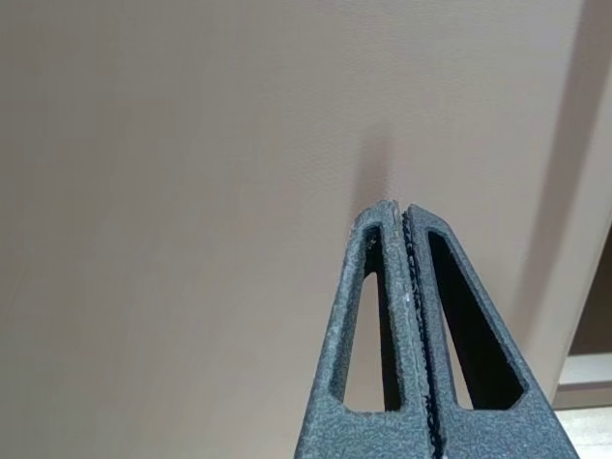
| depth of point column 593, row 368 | 92.1 cm |
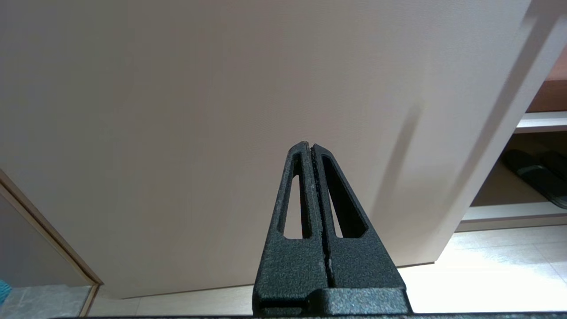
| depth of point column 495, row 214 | 94.3 cm |
